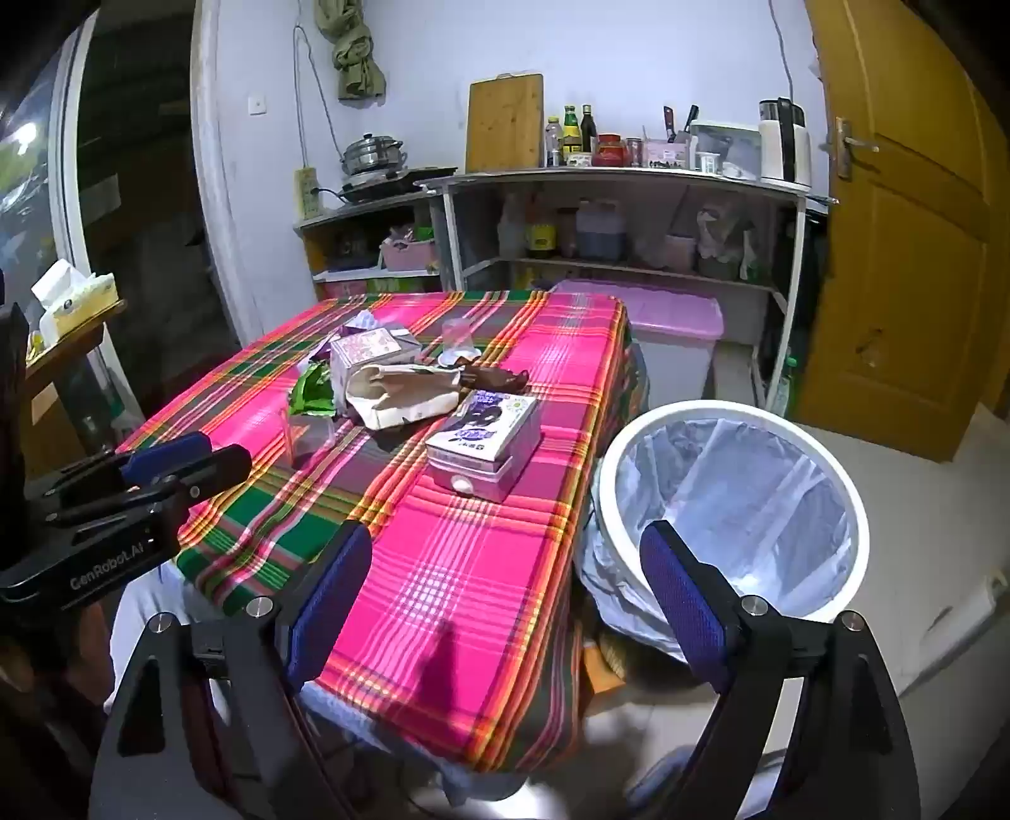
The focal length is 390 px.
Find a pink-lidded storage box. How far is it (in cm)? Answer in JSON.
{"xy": [481, 451], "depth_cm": 22.5}
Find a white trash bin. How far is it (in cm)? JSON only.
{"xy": [762, 505], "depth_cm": 32.9}
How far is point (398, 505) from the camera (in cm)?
24.2
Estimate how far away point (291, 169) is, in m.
1.148
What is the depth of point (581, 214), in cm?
115.3
